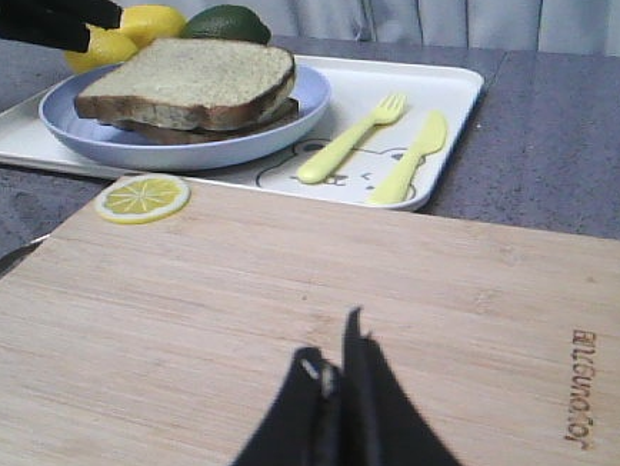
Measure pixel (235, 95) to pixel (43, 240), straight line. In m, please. 0.156 m
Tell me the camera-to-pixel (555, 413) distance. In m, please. 0.284 m
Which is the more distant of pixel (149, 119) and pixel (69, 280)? pixel (149, 119)
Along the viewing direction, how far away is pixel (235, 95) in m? 0.479 m
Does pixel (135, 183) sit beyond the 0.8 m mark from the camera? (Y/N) N
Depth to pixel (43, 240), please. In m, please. 0.419 m
